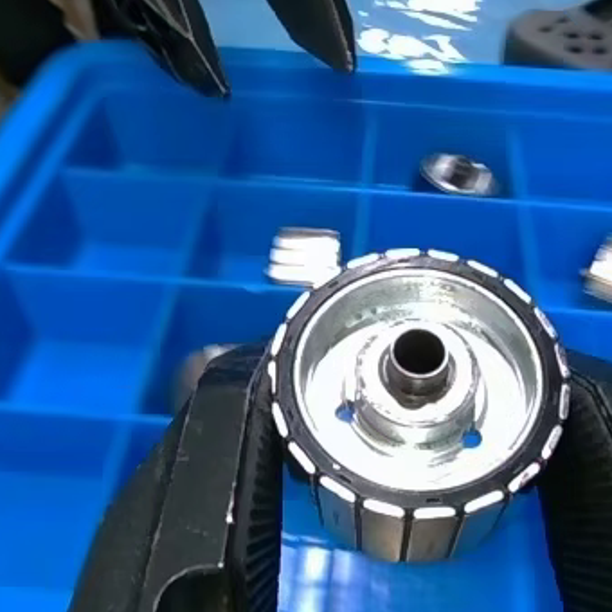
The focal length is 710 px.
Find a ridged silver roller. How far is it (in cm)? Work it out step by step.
Location: (382, 335)
Edge pixels: (354, 262), (491, 529)
Span in the image = sqrt((491 - 354)^2 + (529 - 262)^2) = 300 px
Real span ≈ 3.7 cm
Distance from the camera = focal length * real span / span in the image = 710 * 3.7 / 300 = 8.8 cm
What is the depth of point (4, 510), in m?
0.174
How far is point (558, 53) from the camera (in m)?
0.322
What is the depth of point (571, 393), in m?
0.081
